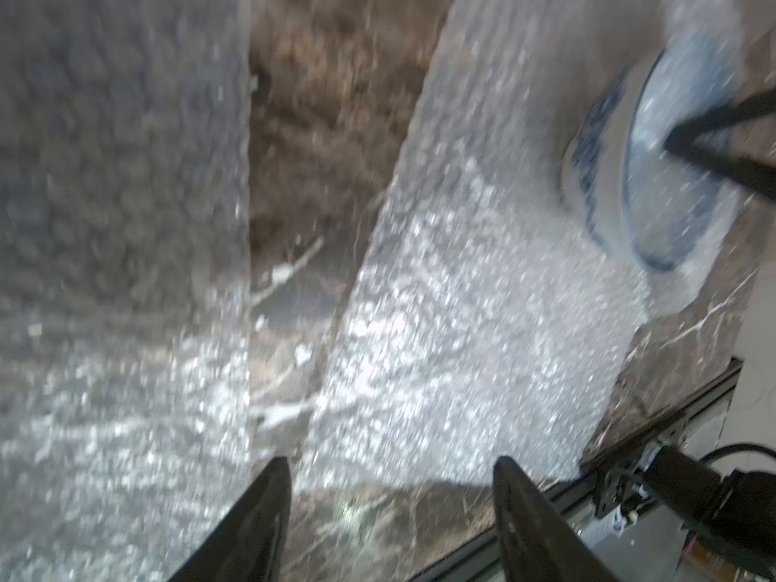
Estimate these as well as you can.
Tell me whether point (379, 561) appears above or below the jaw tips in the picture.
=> below
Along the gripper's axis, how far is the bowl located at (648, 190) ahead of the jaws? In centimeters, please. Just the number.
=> 15.4
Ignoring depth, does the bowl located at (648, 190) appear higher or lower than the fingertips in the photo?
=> higher
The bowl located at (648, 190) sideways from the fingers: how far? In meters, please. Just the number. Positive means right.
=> 0.168
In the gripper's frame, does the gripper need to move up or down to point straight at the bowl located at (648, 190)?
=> up
